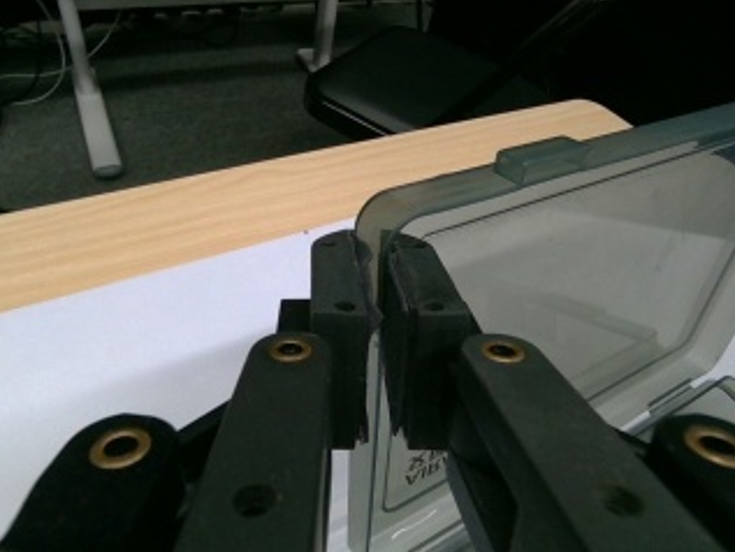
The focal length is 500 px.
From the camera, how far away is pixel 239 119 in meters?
1.497

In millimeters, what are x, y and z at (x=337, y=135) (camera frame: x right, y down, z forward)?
(-94, -431, 1537)

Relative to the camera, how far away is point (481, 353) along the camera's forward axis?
7.2 centimetres

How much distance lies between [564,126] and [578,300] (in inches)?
15.01

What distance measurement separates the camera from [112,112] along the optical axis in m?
1.411

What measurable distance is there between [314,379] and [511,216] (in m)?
0.087

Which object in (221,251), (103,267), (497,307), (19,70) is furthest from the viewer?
(19,70)

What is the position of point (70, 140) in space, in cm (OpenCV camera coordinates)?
(-80.4, -36.8, 130.0)

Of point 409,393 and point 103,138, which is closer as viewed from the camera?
point 409,393

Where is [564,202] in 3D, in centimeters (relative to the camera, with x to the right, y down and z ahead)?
(5.6, -2.1, 14.7)

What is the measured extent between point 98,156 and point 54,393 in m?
1.200

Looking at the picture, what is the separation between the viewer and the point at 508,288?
0.154m

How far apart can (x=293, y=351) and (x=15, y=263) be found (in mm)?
287

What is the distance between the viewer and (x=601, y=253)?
172mm

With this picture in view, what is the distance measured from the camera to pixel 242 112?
59.99 inches

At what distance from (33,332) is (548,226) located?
0.774 ft

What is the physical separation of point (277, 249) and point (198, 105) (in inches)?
54.67

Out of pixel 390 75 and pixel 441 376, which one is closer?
pixel 441 376

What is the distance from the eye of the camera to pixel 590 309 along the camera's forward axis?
0.603 ft

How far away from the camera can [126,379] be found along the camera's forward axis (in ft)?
0.750

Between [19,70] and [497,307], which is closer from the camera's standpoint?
[497,307]

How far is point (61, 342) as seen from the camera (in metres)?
0.234

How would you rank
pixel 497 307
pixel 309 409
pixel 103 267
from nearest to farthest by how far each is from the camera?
pixel 309 409 → pixel 497 307 → pixel 103 267
